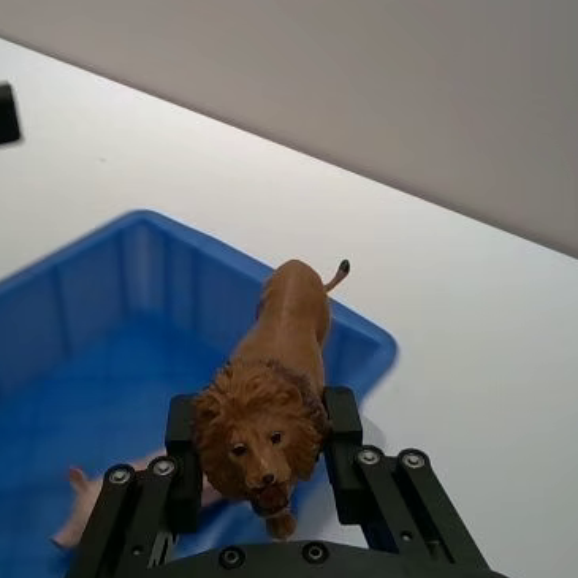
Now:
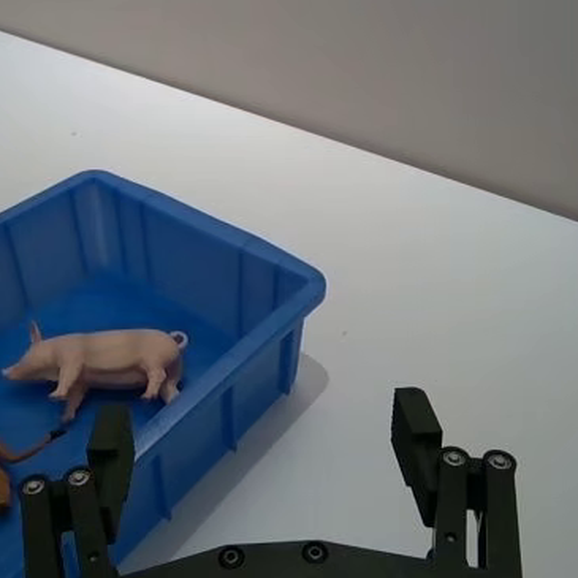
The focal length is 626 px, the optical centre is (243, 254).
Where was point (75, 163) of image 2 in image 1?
[107, 194]
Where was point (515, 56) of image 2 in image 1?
[567, 107]
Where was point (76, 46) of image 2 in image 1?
[100, 67]
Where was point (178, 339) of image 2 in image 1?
hidden
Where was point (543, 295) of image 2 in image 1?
out of view
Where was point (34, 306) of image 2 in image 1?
[74, 351]
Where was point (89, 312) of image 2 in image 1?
[132, 359]
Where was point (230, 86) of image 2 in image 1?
[262, 117]
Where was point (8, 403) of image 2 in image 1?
[52, 459]
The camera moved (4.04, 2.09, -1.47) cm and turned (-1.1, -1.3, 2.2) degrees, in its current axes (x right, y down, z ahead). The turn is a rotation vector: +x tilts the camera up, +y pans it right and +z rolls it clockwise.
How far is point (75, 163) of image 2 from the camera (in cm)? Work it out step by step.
Same point in image 1: (107, 194)
Lens distortion: small
With the camera's turn undone = (107, 194) rotated by (1.1, 1.3, -2.2) degrees = (119, 187)
Disparity in x = 119 - 75 = 44 px
Pixels from centre = 119 - 243 = -124 px
Depth = (focal length × move right - pixels from centre × move ahead) / disparity = (626 × 4.04 - (-124) × (-1.47)) / 44 = (2529.04 - 182.28) / 44 = 2346.76 / 44 = 53.3 cm
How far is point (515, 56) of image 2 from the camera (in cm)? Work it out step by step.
Same point in image 1: (567, 107)
Lens distortion: small
With the camera's turn undone = (567, 107) rotated by (1.1, 1.3, -2.2) degrees = (581, 80)
Disparity in x = 581 - 515 = 66 px
Pixels from centre = 581 - 243 = 338 px
Depth = (focal length × move right - pixels from centre × move ahead) / disparity = (626 × 4.04 - 338 × (-1.47)) / 66 = (2529.04 - (-496.86)) / 66 = 3025.9 / 66 = 45.8 cm
